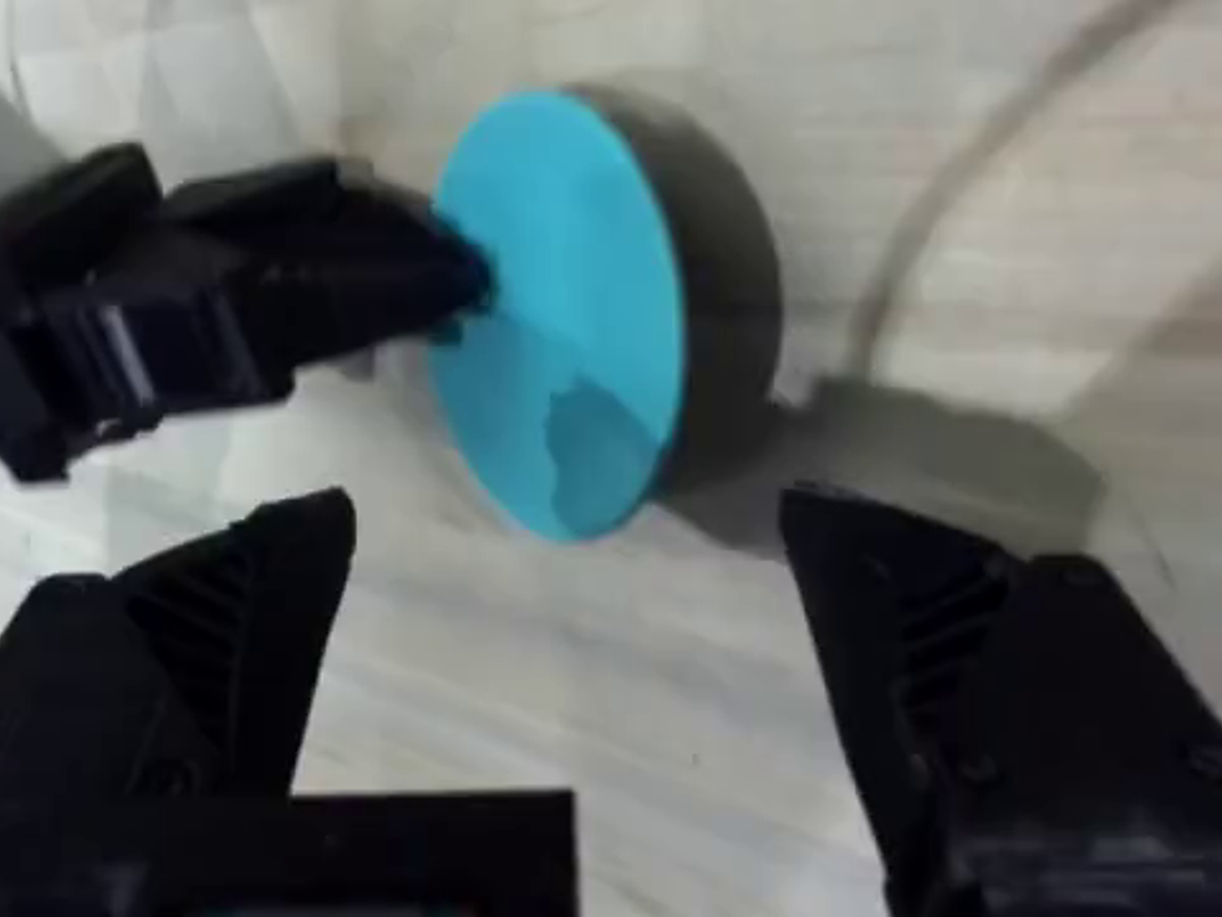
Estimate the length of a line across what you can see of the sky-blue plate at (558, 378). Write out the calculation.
True size: about 11.4 cm
Edge pixels: (558, 92), (558, 538)
Size in pixels = 538 - 92 = 446 px
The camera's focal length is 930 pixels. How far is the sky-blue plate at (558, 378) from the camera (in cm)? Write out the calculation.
Distance from the camera = focal length * true size / size in pixels = 930 * 11.4 / 446 = 23.8 cm
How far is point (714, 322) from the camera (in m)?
0.239
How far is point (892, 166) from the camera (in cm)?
20.3
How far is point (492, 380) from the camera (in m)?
0.271
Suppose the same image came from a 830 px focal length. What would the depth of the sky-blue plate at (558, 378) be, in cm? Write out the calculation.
Distance from the camera = focal length * true size / size in pixels = 830 * 11.4 / 446 = 21.2 cm
